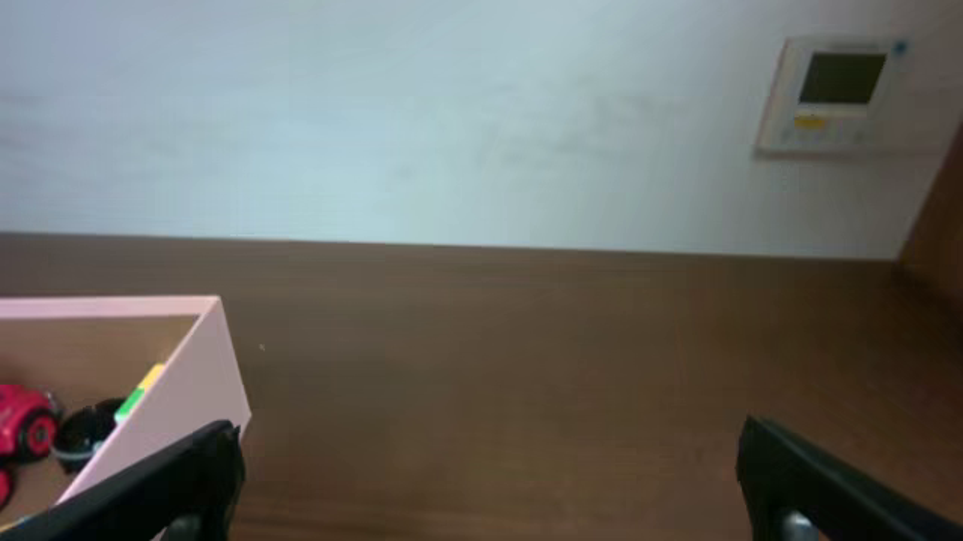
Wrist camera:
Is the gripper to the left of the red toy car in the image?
No.
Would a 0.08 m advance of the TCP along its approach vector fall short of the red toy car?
Yes.
